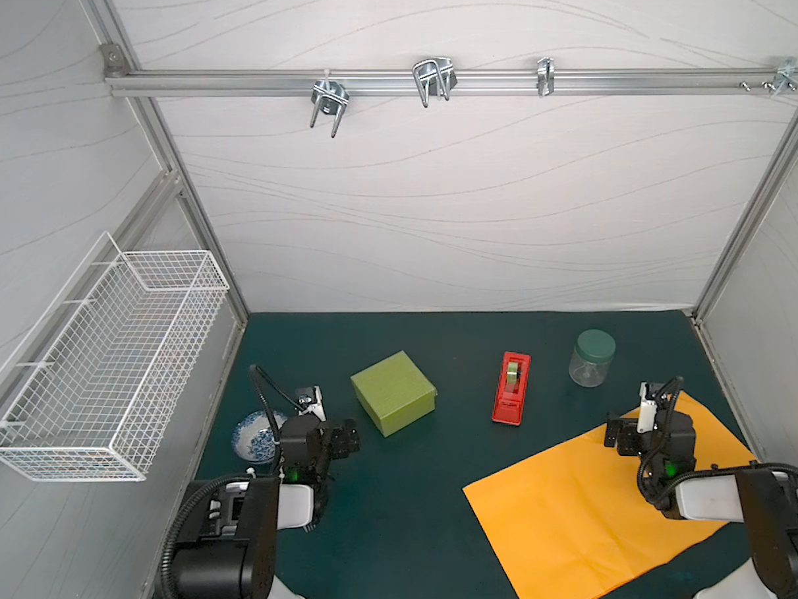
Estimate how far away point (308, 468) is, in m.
0.74
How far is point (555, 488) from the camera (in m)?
0.97
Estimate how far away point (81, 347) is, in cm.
69.0
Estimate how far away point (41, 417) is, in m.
0.62
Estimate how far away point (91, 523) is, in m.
0.74
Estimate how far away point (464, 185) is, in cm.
100.0
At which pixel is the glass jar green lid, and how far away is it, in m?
(592, 353), 1.035 m
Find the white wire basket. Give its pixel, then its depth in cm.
(88, 390), 69.6 cm
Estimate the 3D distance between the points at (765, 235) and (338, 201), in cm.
92.5
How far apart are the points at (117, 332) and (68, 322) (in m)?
0.10
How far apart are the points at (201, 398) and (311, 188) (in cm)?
53.9
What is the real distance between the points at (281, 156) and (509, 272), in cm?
56.1
